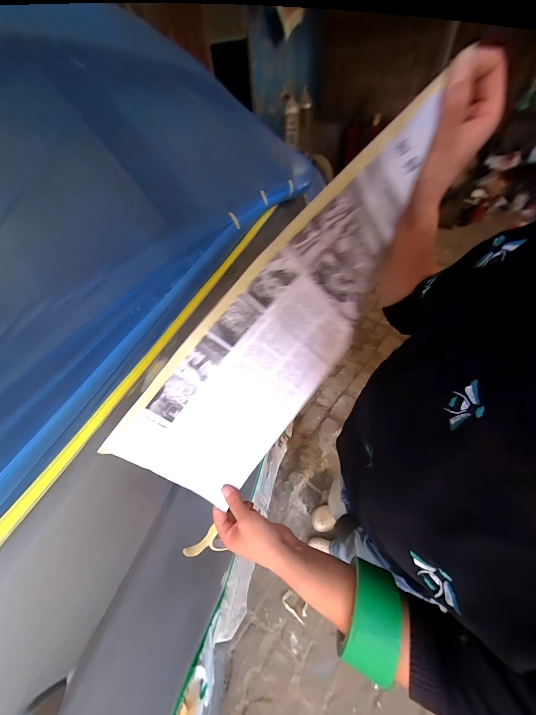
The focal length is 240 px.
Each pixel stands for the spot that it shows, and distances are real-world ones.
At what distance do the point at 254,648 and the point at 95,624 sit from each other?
1.062 metres

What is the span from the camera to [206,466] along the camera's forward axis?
361mm

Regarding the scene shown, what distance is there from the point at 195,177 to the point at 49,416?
102.4 cm

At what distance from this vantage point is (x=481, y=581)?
0.530 feet

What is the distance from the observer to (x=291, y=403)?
1.236ft

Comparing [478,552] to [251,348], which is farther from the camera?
[251,348]

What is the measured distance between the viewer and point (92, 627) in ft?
1.040

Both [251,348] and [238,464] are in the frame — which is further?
[238,464]

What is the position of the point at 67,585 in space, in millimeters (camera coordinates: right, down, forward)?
(-269, 306, 321)

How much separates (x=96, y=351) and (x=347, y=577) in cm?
49.6

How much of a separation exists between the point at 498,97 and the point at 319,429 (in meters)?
1.487

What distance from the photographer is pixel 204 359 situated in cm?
31.4

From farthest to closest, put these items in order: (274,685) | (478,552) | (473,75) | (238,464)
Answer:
1. (274,685)
2. (238,464)
3. (473,75)
4. (478,552)

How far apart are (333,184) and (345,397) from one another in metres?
1.551

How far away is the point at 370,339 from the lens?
1.944 metres

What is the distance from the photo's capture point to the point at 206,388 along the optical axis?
1.094 ft

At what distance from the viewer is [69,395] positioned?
0.378m

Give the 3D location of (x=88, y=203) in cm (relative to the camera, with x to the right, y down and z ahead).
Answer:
(-36.9, -31.5, 49.0)

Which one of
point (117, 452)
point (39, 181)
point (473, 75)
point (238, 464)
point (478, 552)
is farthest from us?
point (39, 181)

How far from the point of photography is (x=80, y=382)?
0.391m

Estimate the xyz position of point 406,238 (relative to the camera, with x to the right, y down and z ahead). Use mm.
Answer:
(190, -163, 328)

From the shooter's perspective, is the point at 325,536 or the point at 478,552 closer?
the point at 478,552

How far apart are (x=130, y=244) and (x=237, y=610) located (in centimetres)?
113.2
